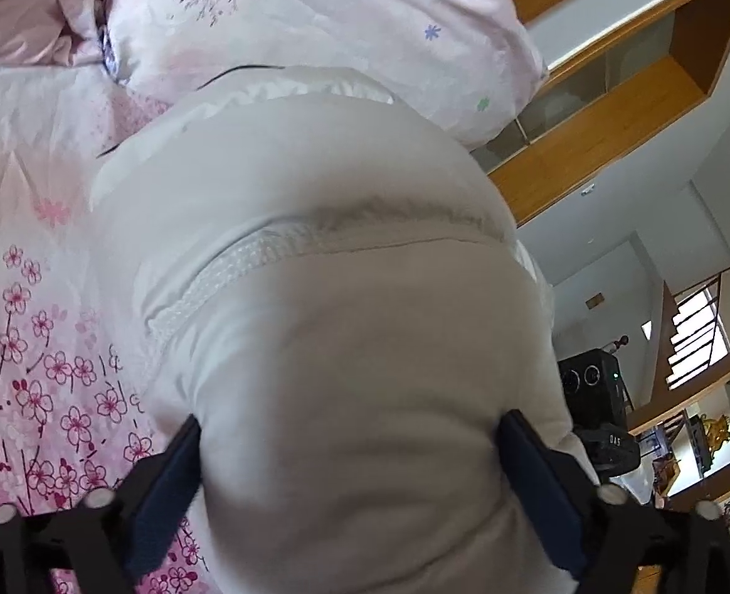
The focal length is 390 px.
- Which sits further from the lens, pixel column 667, row 341 or pixel column 282, row 386?
- pixel column 667, row 341
- Judge whether pixel column 338, row 496 lies more than 140 millimetres away from the camera. (yes/no)
- no
- how far away is pixel column 327, row 418 from the camera in this shot
A rough figure will do. Don't use digits.
- eighty-seven millimetres
